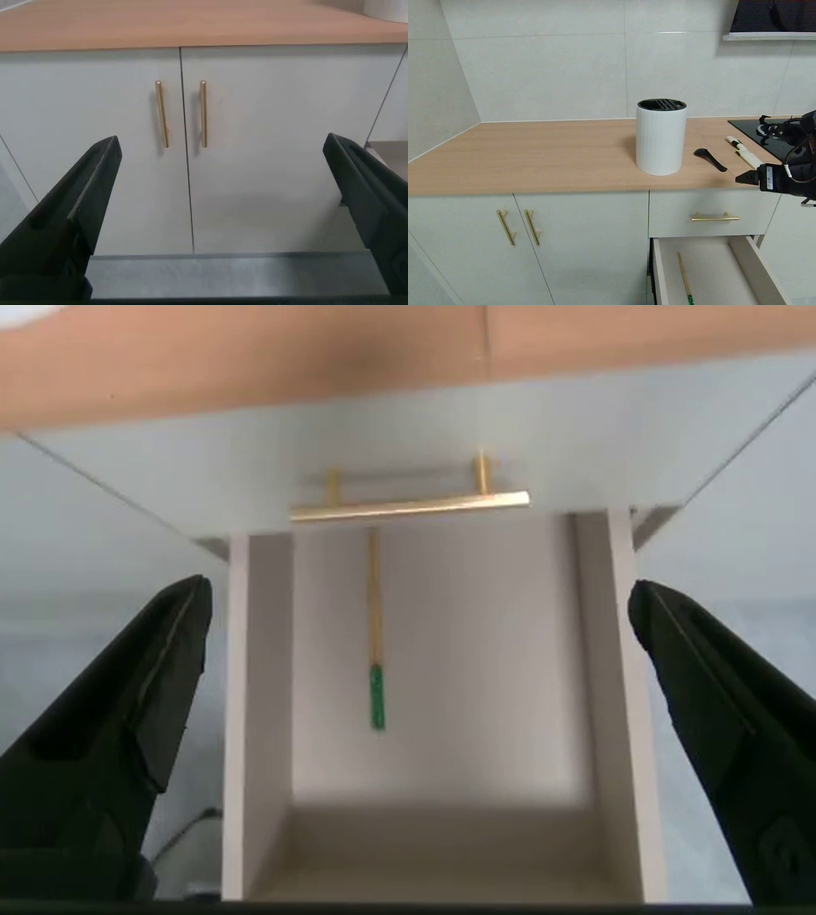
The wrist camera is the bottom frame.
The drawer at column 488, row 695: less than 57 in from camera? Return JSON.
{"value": true}
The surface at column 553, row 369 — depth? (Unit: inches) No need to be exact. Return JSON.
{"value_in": 10}
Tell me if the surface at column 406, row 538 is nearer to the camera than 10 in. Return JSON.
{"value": false}
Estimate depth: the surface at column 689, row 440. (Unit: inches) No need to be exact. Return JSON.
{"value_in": 14}
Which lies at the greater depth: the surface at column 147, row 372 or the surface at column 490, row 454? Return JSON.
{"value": "surface at column 490, row 454"}
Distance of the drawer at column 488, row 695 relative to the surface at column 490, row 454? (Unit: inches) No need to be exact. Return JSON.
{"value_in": 12}
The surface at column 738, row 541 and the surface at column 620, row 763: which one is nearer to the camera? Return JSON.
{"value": "surface at column 620, row 763"}
